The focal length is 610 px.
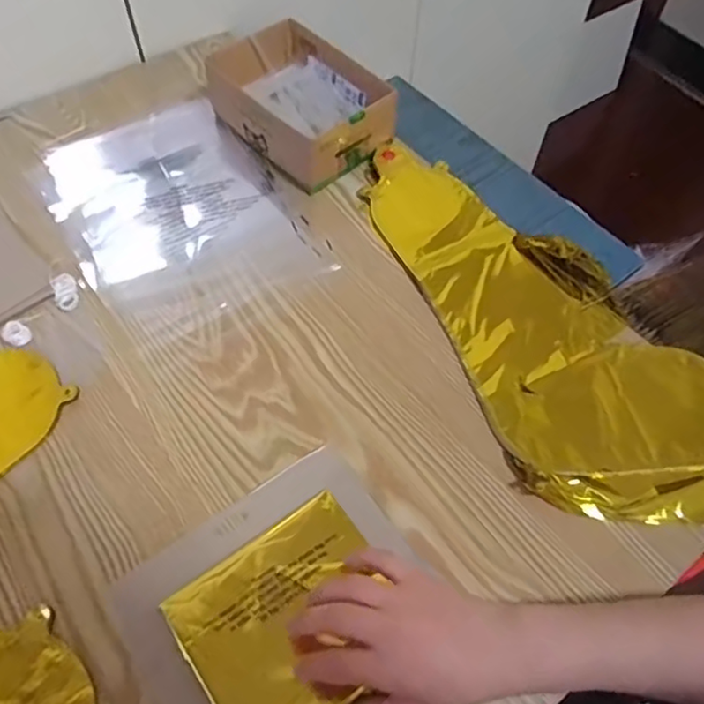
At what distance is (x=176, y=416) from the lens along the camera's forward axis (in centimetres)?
50.9

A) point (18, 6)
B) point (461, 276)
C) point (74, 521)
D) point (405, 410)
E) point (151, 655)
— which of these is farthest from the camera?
point (18, 6)

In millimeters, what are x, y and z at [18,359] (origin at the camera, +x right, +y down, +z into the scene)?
(-289, 6, 527)

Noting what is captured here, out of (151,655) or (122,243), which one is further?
(122,243)

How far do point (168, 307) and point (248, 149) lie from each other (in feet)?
0.739

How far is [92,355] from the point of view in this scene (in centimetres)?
53.2

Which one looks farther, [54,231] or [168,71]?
[168,71]

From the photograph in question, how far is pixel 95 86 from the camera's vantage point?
75.8cm

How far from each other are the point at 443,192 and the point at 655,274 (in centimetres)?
46.6

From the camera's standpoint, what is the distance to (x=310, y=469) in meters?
0.486

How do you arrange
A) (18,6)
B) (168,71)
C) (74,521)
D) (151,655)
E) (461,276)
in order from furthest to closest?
(168,71)
(18,6)
(461,276)
(74,521)
(151,655)

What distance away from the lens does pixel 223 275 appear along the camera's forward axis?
59.2 centimetres

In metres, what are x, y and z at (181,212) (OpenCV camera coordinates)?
(-0.178, -0.146, 0.635)

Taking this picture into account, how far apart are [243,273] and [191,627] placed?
1.055ft

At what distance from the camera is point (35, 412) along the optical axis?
0.499 m

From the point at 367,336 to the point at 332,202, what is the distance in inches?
6.97

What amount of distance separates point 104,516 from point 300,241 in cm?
31.7

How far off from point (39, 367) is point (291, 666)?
0.324 metres

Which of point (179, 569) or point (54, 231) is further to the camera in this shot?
point (54, 231)

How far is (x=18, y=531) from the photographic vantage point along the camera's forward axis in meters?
0.453

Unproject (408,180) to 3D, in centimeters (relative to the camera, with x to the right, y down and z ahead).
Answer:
(6.2, -18.7, 66.4)

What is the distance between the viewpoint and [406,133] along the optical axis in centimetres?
79.6

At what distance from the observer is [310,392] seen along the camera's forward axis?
52.3 cm
